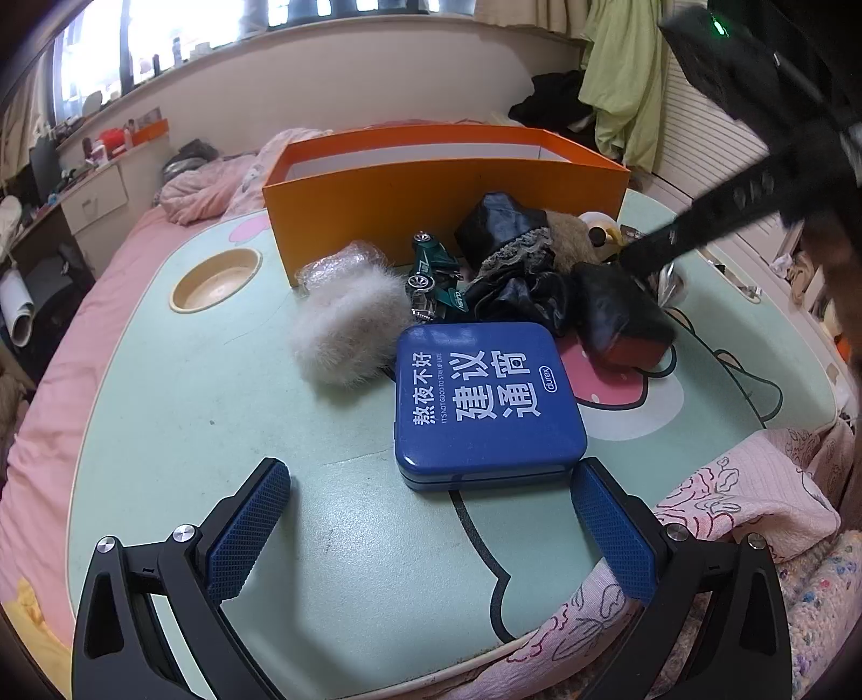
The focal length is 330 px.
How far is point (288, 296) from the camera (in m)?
0.187
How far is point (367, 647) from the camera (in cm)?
7.9
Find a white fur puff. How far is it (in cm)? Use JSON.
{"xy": [351, 322], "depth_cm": 13.2}
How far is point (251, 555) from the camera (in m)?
0.078
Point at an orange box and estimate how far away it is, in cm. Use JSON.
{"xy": [381, 186], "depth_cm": 16.2}
